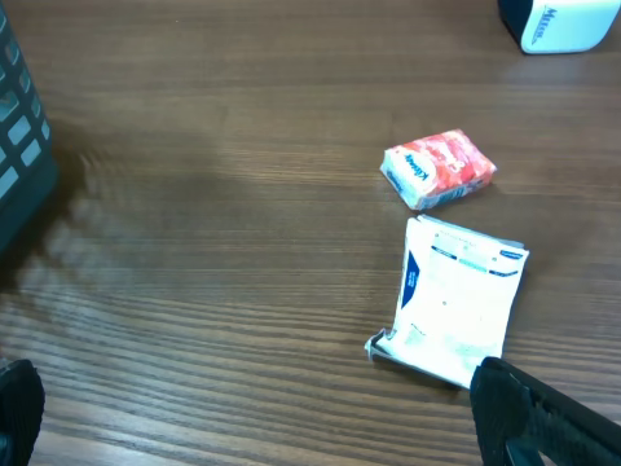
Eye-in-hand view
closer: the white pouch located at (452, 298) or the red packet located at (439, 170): The white pouch.
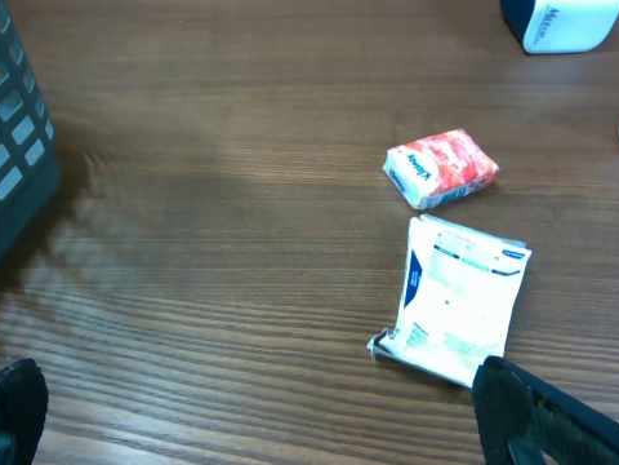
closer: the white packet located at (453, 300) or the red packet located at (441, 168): The white packet.
